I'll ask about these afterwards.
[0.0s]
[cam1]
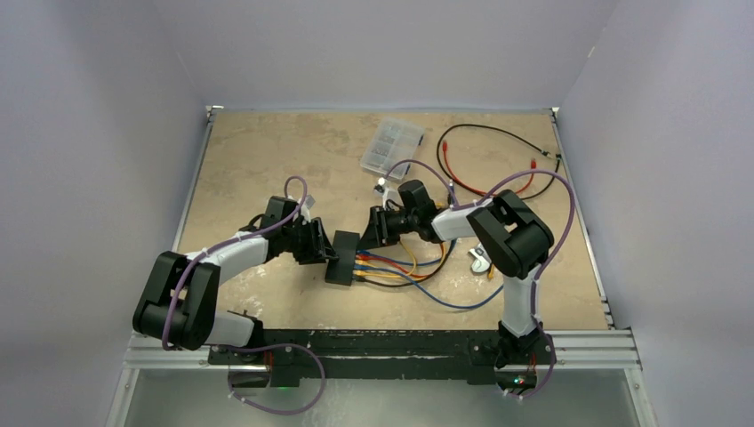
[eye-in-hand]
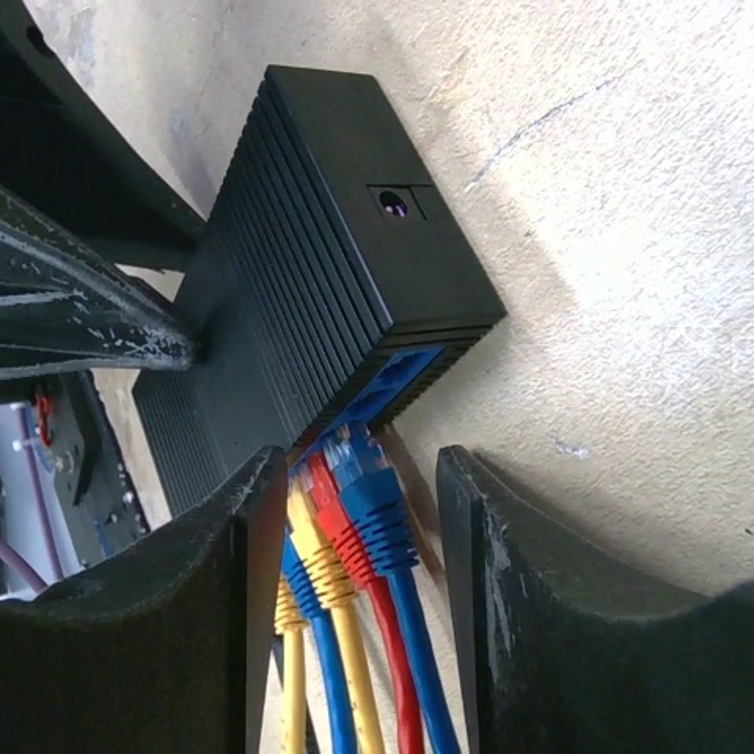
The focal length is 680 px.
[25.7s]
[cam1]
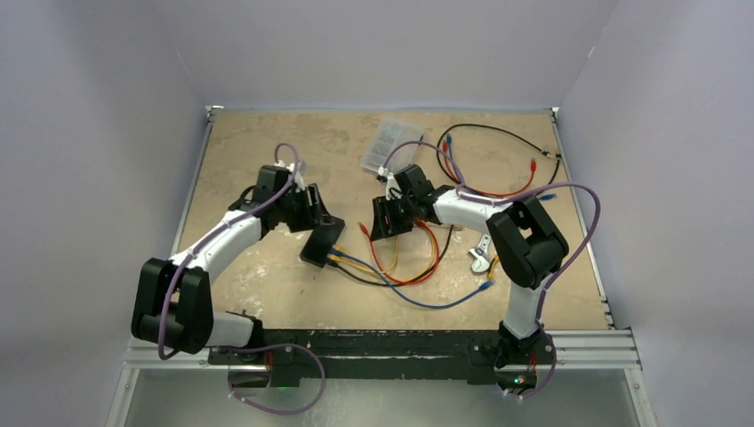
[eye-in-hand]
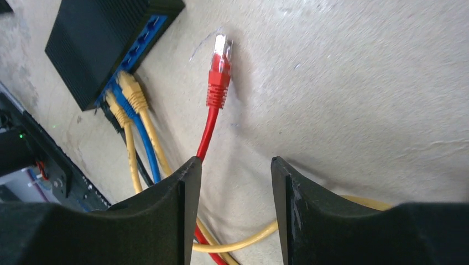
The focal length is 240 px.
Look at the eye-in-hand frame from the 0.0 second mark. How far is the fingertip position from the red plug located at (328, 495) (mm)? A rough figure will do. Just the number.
18
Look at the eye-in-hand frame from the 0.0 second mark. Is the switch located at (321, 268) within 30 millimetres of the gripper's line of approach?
No
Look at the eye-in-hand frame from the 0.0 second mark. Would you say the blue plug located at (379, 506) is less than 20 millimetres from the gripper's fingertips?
Yes
